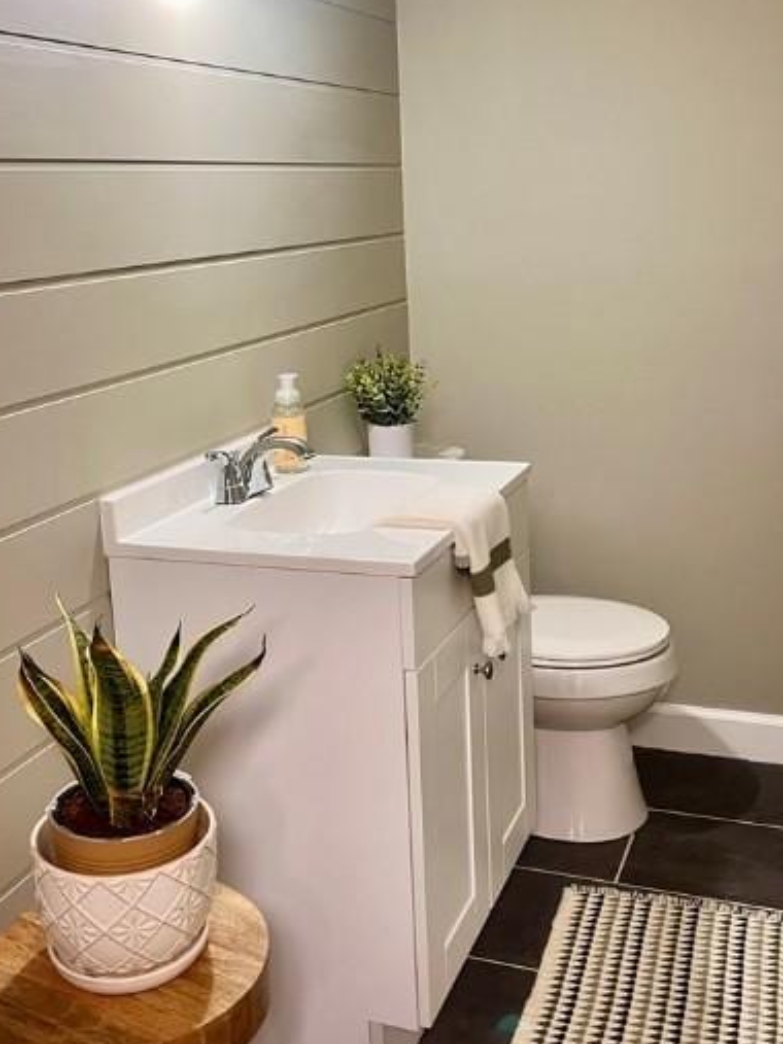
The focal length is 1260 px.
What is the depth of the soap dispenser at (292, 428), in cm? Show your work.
Opposite edges: (288, 371), (290, 471)
Real span: about 18.9 cm
Span in pixels = sqrt((290 - 288)^2 + (471 - 371)^2) = 100 px
Distance from the camera = focal length * real span / span in pixels = 1260 * 18.9 / 100 = 238.1 cm
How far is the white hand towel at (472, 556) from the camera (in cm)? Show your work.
Opposite edges: (393, 511), (508, 654)
Real span: about 29.1 cm
Span in pixels = sqrt((508 - 393)^2 + (654 - 511)^2) = 184 px
Distance from the camera = focal length * real span / span in pixels = 1260 * 29.1 / 184 = 199.3 cm
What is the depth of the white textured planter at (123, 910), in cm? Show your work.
Opposite edges: (205, 801), (71, 983)
Real span: about 25.9 cm
Span in pixels = sqrt((205 - 71)^2 + (983 - 801)^2) = 226 px
Distance from the camera = focal length * real span / span in pixels = 1260 * 25.9 / 226 = 144.4 cm
